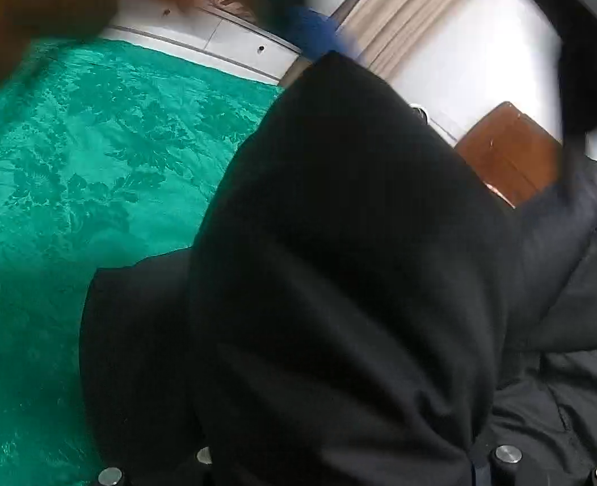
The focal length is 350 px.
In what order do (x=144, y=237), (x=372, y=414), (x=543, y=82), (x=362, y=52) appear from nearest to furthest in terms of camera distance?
(x=372, y=414) → (x=144, y=237) → (x=543, y=82) → (x=362, y=52)

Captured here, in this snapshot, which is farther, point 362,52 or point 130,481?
point 362,52

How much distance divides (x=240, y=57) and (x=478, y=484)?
2.35 metres

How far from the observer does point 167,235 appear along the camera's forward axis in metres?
0.24

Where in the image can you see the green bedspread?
(8, 220)

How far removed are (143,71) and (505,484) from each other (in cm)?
58.6

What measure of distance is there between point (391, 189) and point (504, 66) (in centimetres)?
242.0

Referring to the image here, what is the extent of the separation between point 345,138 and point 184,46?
211.9cm

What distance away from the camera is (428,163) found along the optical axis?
63mm

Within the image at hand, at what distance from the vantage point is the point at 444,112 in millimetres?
2082

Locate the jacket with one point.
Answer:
(349, 305)

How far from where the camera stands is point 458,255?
0.06m

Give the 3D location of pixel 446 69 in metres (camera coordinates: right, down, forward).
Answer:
(0.968, -1.263, 2.073)

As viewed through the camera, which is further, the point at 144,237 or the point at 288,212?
the point at 144,237

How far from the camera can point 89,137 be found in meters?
0.27

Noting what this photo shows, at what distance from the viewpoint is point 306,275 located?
0.06 metres

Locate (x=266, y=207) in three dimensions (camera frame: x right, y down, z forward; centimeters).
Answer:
(-0.7, -0.7, 7.0)

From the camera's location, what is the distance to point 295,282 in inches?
2.51

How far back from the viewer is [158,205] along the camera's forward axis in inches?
10.06
